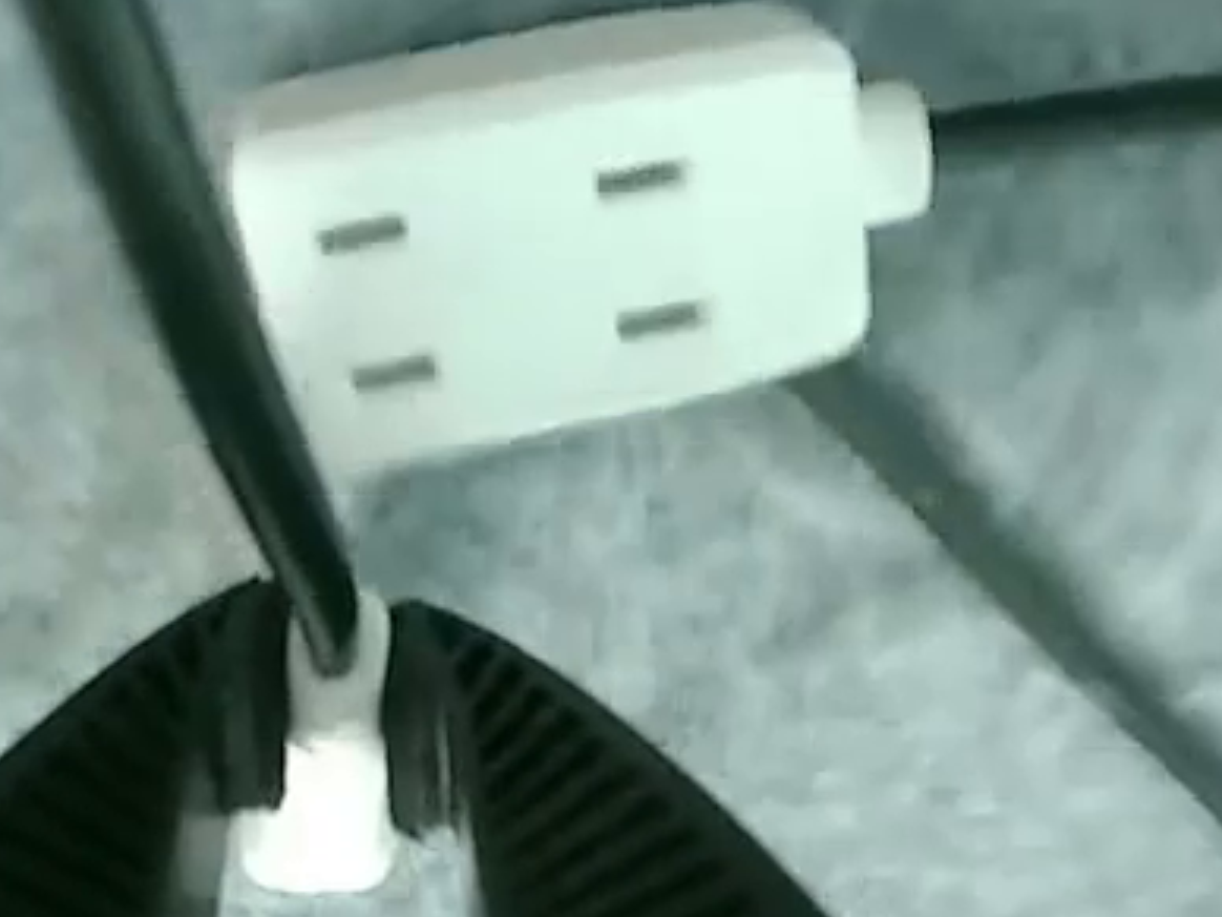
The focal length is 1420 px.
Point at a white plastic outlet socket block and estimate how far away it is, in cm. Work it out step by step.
Pixel: (593, 219)
Endpoints: (255, 294), (927, 138)
Size in the image = √((927 - 255)² + (294 - 138)²) = 690 px
Physical size ≈ 5.5 cm
Depth = focal length × physical size / size in the image = 1420 × 5.5 / 690 = 11.3 cm
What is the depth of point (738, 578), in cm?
14.5
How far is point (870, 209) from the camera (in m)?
0.114
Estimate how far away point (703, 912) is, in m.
0.087
